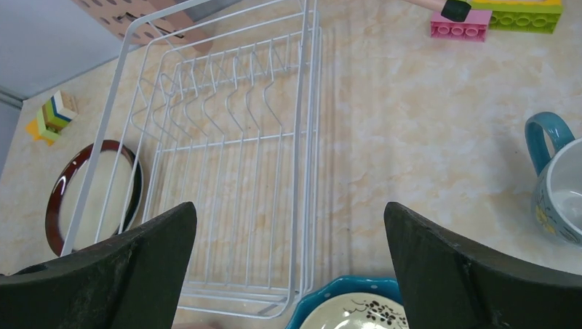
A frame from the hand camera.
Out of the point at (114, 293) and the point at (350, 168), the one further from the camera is the point at (350, 168).
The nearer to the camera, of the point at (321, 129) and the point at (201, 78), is the point at (321, 129).
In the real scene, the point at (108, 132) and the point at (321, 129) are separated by 44.5 cm, point to point.
